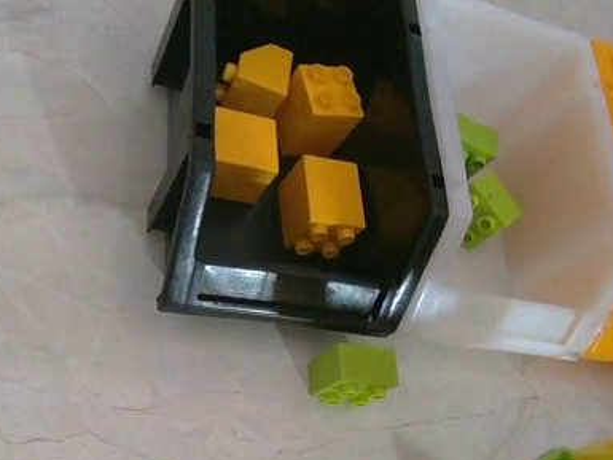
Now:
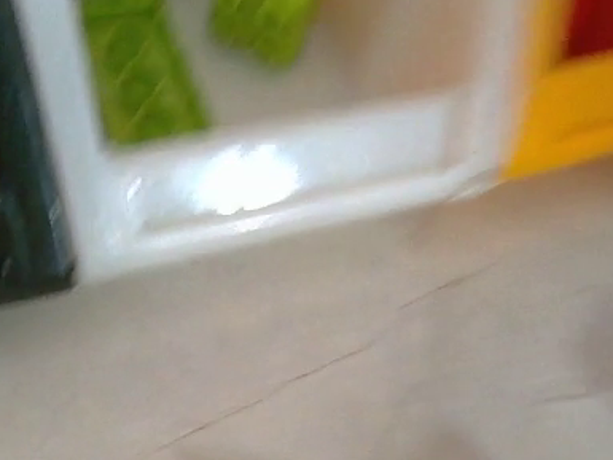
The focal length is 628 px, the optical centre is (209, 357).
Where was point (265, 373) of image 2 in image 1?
[437, 409]
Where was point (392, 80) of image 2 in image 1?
[537, 283]
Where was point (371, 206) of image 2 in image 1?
[523, 348]
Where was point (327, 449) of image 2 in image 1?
[458, 457]
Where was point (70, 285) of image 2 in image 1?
[391, 337]
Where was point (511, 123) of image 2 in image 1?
[596, 334]
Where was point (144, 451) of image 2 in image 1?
[377, 426]
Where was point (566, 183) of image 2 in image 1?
[597, 366]
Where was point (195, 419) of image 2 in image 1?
[402, 419]
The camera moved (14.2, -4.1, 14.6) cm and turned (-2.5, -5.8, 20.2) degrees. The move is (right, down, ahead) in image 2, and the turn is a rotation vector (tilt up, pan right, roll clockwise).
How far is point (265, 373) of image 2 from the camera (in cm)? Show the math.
In image 1: (437, 409)
Lens distortion: small
With the camera's turn undone = (437, 409) rotated by (2.5, 5.8, -20.2) degrees = (510, 287)
Parallax in x = 510 - 265 = 245 px
Pixels from centre = 510 - 209 = 301 px
Depth = (focal length × move right - pixels from centre × move ahead) / parallax = (628 × 14.2 - 301 × 14.6) / 245 = (8917.6 - 4394.6) / 245 = 4523 / 245 = 18.5 cm
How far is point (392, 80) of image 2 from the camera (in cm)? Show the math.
In image 1: (537, 283)
Lens distortion: small
With the camera's turn undone = (537, 283) rotated by (2.5, 5.8, -20.2) degrees = (570, 122)
Parallax in x = 570 - 392 = 178 px
Pixels from centre = 570 - 209 = 361 px
Depth = (focal length × move right - pixels from centre × move ahead) / parallax = (628 × 14.2 - 361 × 14.6) / 178 = (8917.6 - 5270.6) / 178 = 3647 / 178 = 20.5 cm
